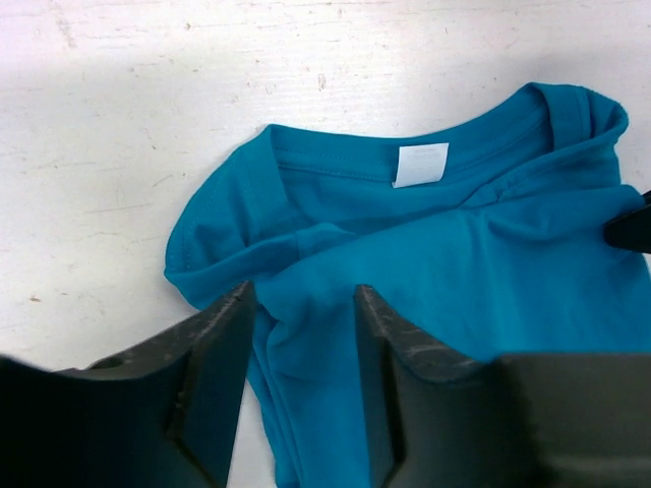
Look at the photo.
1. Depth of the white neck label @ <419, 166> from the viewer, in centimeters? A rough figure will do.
It's roughly 20 centimeters from the lens.
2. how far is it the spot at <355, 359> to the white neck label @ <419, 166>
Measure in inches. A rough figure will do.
5 inches or so.
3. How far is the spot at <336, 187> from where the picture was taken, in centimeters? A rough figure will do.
Approximately 20 centimeters.
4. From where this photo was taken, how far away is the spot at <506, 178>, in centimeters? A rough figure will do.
I'd say 21 centimeters.
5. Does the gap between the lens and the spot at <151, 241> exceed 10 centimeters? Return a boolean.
True
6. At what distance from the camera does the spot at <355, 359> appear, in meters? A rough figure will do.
Somewhere near 0.10 meters.
